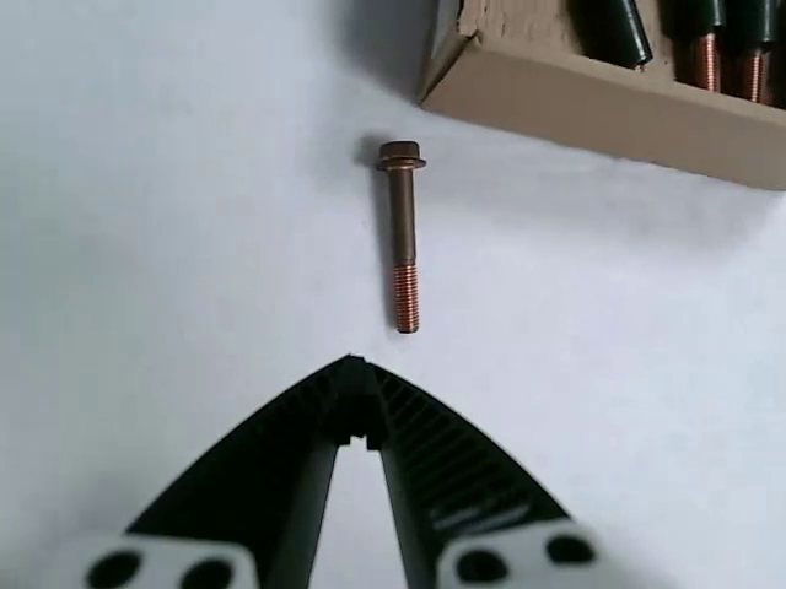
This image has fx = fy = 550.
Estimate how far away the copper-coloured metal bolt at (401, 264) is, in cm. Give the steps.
Real size ~ 7.7 cm
Endpoints: (401, 141), (401, 331)
Apparent size = 331 - 141 = 190 px
Distance = focal length * real size / apparent size = 550 * 7.7 / 190 = 22.3 cm
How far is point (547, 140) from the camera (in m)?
0.246
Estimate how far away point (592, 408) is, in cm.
24.8
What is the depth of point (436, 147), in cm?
24.0
